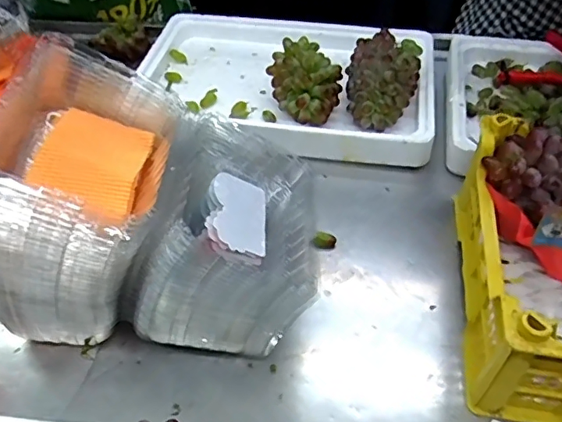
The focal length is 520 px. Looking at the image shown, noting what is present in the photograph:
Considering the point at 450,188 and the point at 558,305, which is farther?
the point at 450,188

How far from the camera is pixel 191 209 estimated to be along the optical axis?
1.730 feet

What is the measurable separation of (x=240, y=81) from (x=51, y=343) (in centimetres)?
55.3

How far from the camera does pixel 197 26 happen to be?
103.3 centimetres

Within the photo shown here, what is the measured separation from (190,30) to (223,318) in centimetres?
69.5

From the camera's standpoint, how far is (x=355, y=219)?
69.9 cm

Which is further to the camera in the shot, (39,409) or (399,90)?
(399,90)

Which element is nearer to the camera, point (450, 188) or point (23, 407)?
point (23, 407)

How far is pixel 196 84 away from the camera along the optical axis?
93.1cm

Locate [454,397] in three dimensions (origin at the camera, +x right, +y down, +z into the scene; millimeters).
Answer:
(175, 187, 528)

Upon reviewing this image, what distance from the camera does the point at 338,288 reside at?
62.3cm

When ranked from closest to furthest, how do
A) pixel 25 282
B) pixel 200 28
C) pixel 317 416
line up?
1. pixel 25 282
2. pixel 317 416
3. pixel 200 28

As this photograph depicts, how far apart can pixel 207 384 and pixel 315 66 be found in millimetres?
494

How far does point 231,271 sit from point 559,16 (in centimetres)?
81.7

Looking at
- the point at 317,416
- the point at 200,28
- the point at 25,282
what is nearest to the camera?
the point at 25,282

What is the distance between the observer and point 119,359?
0.57 m

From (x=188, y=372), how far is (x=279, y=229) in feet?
0.60

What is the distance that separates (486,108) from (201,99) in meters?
0.47

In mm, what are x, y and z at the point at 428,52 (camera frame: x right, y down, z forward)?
(263, -283, 938)

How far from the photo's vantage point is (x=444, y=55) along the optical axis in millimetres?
985

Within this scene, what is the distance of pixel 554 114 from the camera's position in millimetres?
800

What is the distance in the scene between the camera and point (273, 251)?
20.28 inches

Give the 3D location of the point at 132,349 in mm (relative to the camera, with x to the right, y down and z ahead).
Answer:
(-165, 153, 575)
